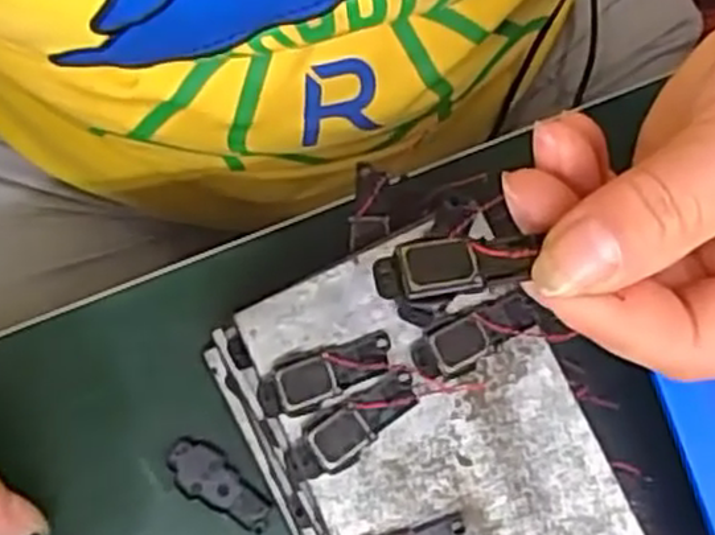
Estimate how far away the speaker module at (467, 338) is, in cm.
27.0
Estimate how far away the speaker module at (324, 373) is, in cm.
26.6
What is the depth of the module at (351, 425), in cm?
26.3
